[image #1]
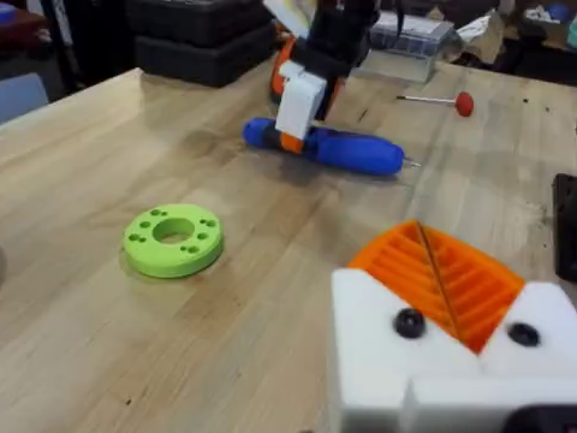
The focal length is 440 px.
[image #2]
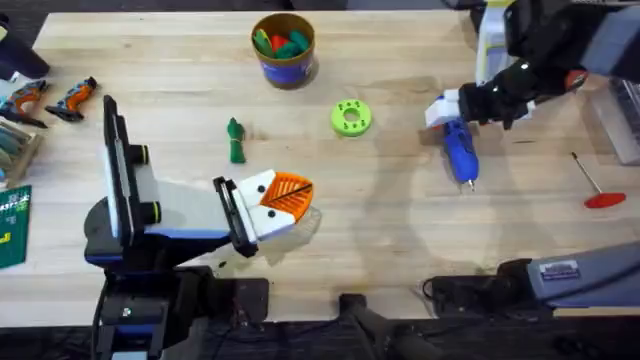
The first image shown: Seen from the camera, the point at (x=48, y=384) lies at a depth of 309 mm.
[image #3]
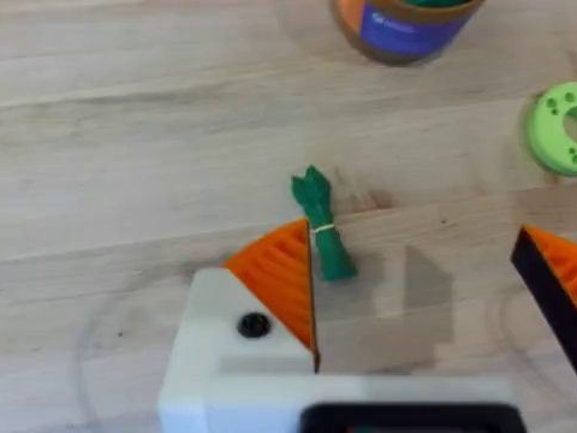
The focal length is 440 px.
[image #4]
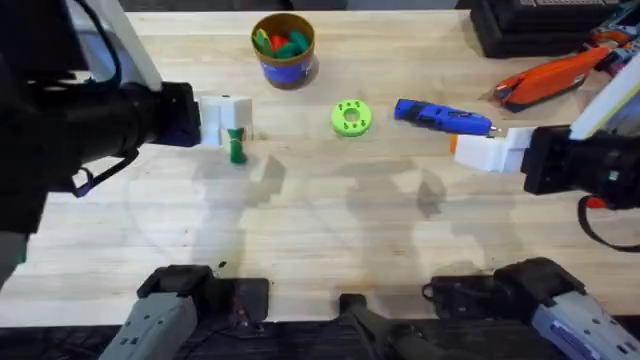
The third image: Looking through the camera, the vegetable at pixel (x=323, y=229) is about 367 mm away.
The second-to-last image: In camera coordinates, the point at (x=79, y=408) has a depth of 362 mm.
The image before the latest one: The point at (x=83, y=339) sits 371 mm from the camera.
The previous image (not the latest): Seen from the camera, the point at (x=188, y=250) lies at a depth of 385 mm.
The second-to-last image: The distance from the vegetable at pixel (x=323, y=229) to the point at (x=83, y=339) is 219 mm.
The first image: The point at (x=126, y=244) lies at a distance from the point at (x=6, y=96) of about 1308 mm.
